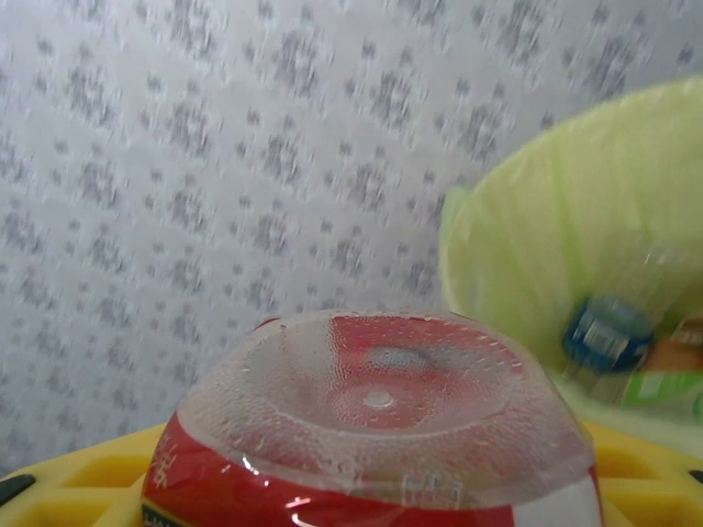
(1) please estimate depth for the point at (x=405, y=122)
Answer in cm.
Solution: 38.8 cm
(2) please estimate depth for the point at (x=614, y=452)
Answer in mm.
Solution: 67 mm
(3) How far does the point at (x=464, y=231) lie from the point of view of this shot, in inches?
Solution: 11.6 in
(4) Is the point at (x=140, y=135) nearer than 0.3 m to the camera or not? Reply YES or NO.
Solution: NO
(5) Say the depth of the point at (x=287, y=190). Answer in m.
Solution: 0.426 m
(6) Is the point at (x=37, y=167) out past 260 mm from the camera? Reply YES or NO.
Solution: YES
